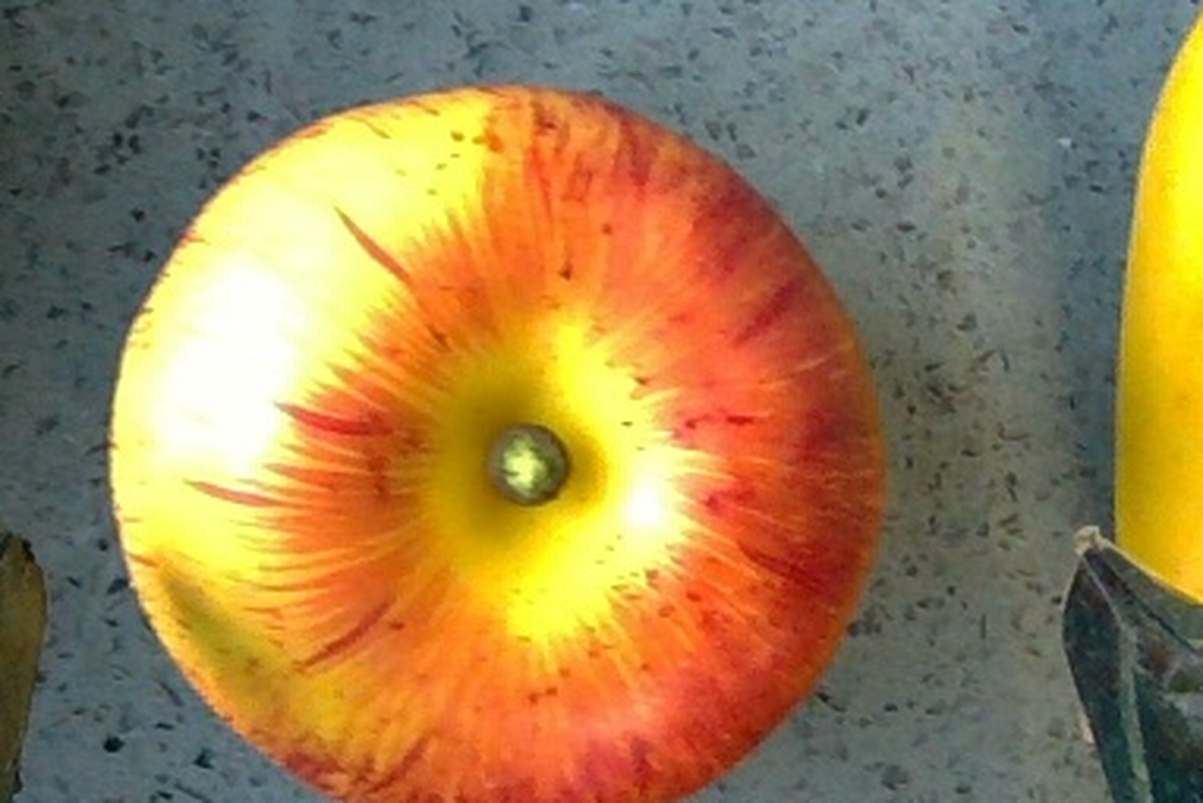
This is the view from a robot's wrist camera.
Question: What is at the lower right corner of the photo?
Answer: It is something dark green with a pointed tip and a pale line along it, like a leaf.

Question: Looking at the picture, what's the actual width of the apple seen at column 496, row 458, in millimeters?
Answer: The breadth of the apple seen at column 496, row 458 is about 67 mm.

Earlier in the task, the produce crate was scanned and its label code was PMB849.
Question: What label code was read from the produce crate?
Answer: PMB849

Question: Need depth of the apple seen at column 496, row 458 from the camera. (Unit: millimeters)
Answer: Along the camera's viewing axis, the apple seen at column 496, row 458 is 106 mm out.

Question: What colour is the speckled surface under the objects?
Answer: Grey with dark specks

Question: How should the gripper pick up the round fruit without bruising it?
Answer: Close gently around its sides with light, even pressure.

